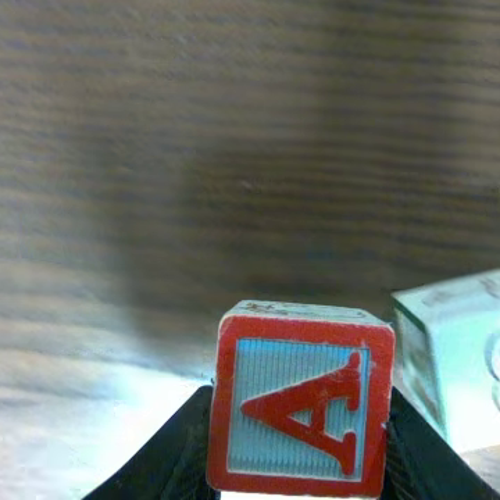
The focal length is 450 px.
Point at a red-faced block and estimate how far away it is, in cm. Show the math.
Pixel: (306, 354)
Edges: (214, 393), (388, 407)
Span in pixels = √((388 - 214)² + (407 - 393)²) = 175 px
Physical span ≈ 2.9 cm
Distance = focal length · physical span / span in pixels = 450 · 2.9 / 175 = 7.5 cm
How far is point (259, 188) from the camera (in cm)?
11.6
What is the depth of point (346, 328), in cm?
7.6
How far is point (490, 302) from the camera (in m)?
0.101
